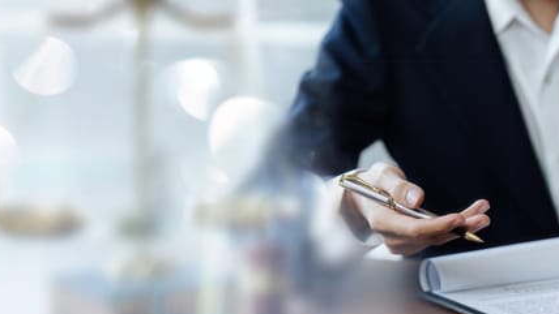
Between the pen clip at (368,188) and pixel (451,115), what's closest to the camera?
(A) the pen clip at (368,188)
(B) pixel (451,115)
(A) the pen clip at (368,188)
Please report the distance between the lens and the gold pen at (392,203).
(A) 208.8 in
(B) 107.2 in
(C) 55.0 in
(C) 55.0 in
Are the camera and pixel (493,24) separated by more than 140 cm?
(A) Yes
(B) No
(A) Yes
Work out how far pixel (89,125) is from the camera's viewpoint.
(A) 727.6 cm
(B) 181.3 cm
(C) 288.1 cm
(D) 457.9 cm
(B) 181.3 cm
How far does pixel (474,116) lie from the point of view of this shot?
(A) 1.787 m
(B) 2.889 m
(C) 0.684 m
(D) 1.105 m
(A) 1.787 m
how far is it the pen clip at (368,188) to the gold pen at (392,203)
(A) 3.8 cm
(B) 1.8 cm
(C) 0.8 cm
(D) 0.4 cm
(A) 3.8 cm
